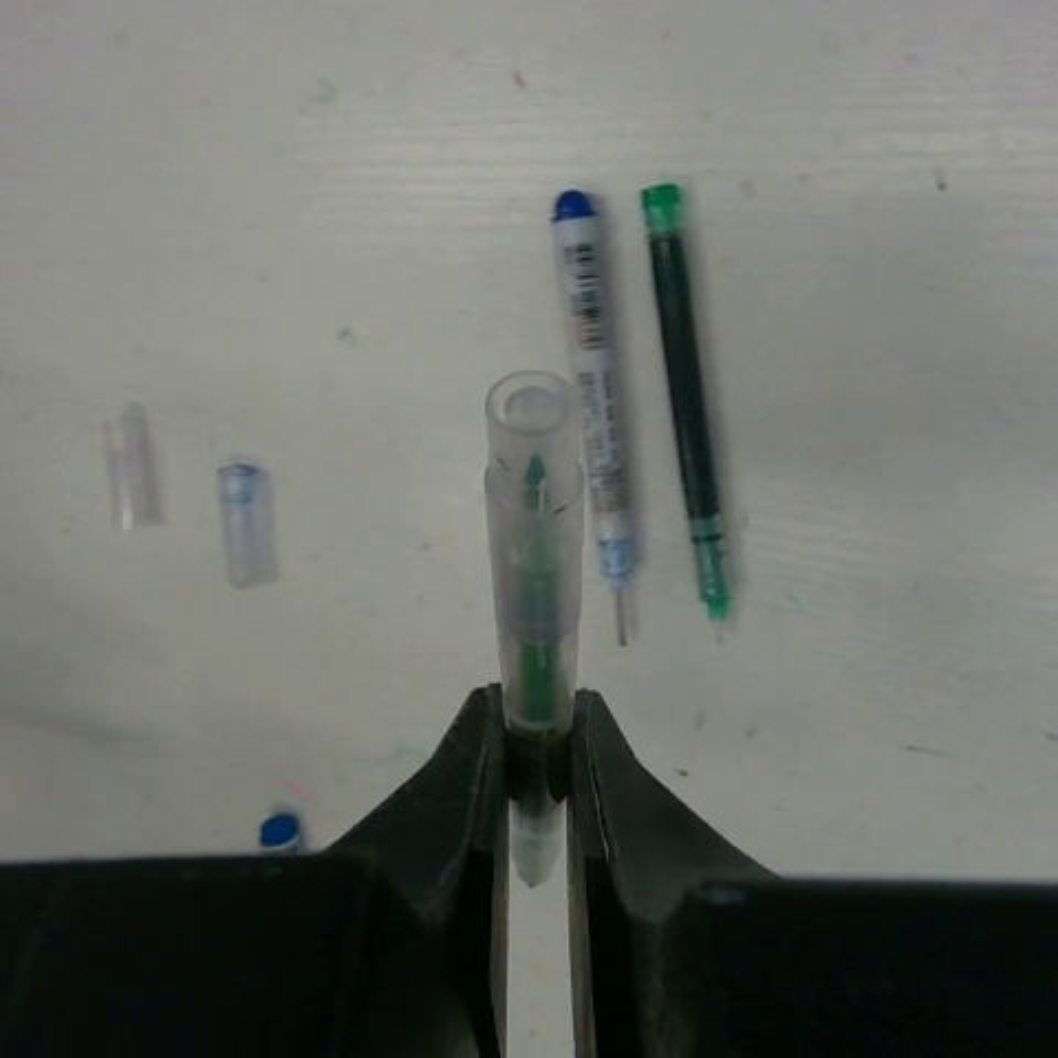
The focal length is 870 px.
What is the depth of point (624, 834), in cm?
7.9
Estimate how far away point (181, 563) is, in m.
0.320
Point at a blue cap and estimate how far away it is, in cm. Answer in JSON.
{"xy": [569, 208], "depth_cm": 21.8}
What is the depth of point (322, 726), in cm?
32.1
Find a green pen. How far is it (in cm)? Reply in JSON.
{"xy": [657, 199], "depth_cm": 21.1}
